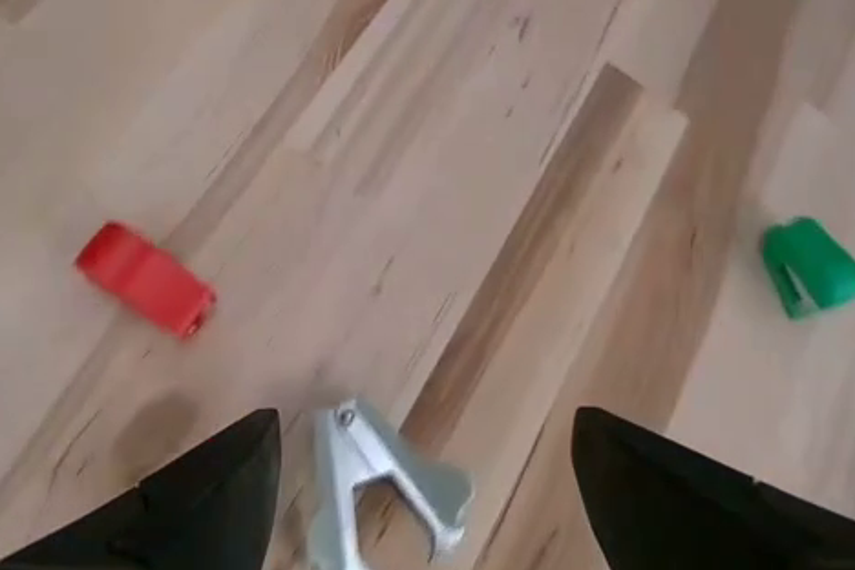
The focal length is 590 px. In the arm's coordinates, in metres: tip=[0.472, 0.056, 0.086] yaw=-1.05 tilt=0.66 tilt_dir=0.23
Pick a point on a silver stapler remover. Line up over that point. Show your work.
Silver stapler remover: pixel (355, 450)
Spot straight below the gripper: (364, 454)
Gap right in the picture ≈ -0.003 m
Gap up in the picture ≈ 0.001 m
Picture right, in the arm's axes = (cos(yaw), sin(yaw)) = (cos(-1.05), sin(-1.05)) = (0.498, -0.867)
Picture up, in the arm's axes = (-sin(yaw), cos(yaw)) = (0.867, 0.498)
Move = gap right × picture right + gap up × picture up = -0.003 × (0.498, -0.867) + 0.001 × (0.867, 0.498) = (-0.001, 0.003) m
New position = tip + move = (0.472, 0.056) + (-0.001, 0.003) = (0.471, 0.059) m
Length of the move = √((-0.001)² + 0.003²) = 0.003 m
Already lined up (within 0.02 m)? 0.003 < 0.02, so yes
